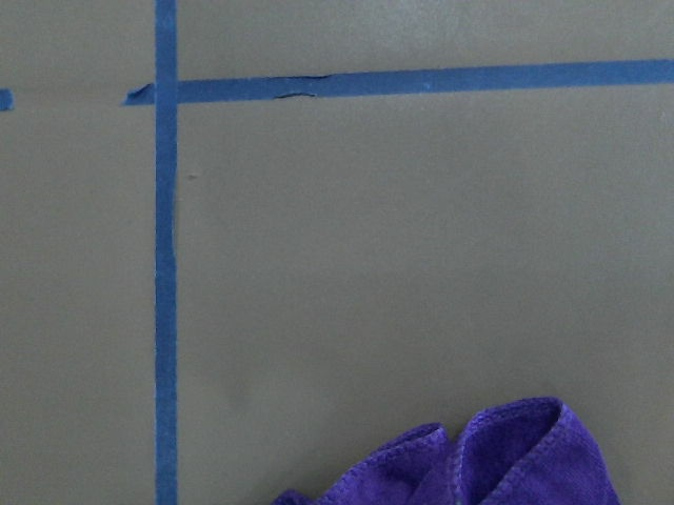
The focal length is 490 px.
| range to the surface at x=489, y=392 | 0.20 m |
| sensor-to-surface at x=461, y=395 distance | 0.20 m |
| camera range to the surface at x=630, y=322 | 0.20 m |
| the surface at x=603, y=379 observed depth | 0.20 m |
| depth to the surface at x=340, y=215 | 0.21 m |
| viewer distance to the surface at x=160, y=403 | 0.21 m |
